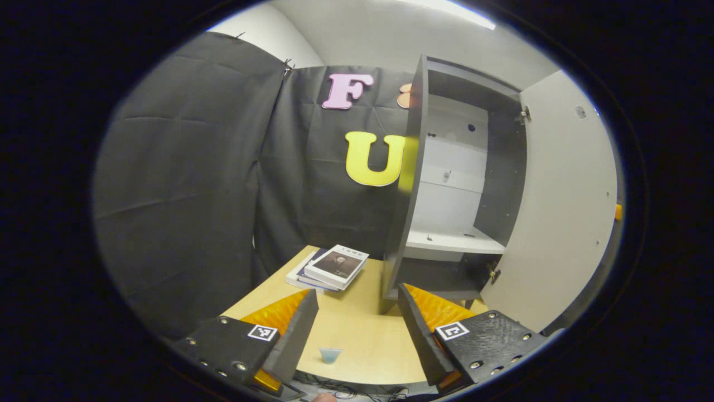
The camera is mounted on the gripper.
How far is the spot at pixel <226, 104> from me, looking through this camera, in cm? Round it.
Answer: Approximately 60 cm.
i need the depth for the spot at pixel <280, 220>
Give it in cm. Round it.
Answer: Roughly 96 cm from the viewpoint.
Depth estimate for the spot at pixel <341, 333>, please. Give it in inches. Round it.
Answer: Somewhere near 17 in.
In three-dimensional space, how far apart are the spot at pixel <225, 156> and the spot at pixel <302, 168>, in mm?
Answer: It comes to 446 mm.
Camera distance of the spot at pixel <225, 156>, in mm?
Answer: About 704 mm from the camera.
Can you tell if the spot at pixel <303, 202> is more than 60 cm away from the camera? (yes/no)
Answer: Yes.
